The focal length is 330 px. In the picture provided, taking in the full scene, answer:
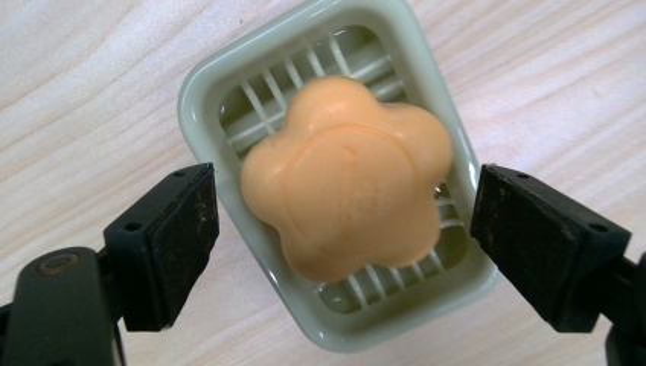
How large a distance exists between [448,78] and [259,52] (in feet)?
0.258

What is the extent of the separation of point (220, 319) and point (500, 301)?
0.457 ft

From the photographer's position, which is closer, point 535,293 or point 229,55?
point 535,293

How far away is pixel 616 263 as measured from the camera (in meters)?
0.066

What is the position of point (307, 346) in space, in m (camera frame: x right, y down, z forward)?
(-0.008, 0.083, 0.168)

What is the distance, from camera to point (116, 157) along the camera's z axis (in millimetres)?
145

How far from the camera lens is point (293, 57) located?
0.123 meters

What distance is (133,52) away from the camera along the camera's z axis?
13.4 cm

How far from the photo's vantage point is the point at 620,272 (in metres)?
0.066

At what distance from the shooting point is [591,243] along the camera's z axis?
6.5 cm

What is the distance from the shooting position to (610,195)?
150mm

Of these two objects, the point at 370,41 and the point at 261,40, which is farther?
the point at 370,41

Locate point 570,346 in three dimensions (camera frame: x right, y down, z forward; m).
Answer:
(0.127, 0.084, 0.169)

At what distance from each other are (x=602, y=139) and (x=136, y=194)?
208 millimetres

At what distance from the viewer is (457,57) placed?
0.444 ft

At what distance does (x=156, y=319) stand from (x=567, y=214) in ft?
0.296
